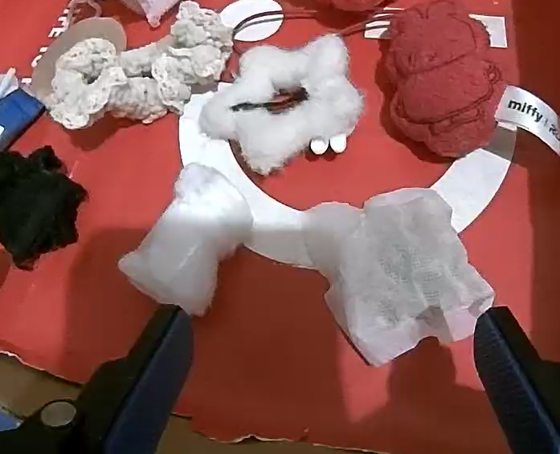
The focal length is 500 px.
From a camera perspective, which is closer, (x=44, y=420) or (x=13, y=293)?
(x=44, y=420)

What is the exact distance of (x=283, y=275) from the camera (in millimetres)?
169

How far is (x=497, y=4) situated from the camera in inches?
8.01

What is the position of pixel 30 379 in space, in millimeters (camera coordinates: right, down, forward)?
(-84, 52, 147)

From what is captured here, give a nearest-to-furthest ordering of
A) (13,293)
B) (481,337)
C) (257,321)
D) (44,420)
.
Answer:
(44,420)
(481,337)
(257,321)
(13,293)

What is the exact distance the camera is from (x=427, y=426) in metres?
0.138

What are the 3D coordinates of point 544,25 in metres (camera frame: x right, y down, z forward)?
(0.117, -0.089, 0.185)

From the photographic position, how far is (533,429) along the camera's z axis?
0.243 feet

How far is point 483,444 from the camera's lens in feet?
0.432

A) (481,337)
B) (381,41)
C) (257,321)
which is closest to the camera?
(481,337)

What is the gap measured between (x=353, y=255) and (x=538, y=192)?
0.073m

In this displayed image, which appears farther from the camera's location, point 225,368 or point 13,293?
point 13,293

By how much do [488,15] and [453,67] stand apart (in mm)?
75

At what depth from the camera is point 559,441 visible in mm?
65

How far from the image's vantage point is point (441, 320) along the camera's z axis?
0.141m

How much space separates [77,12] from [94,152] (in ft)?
0.370

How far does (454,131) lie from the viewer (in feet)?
0.513

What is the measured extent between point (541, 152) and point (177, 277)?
13.7 centimetres

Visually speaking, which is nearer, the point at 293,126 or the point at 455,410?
the point at 455,410

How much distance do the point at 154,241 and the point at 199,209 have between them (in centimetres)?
1.8

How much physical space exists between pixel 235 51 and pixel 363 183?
0.290 ft

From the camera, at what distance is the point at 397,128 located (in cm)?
18.5

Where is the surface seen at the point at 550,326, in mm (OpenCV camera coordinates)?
(86, 34, 140)
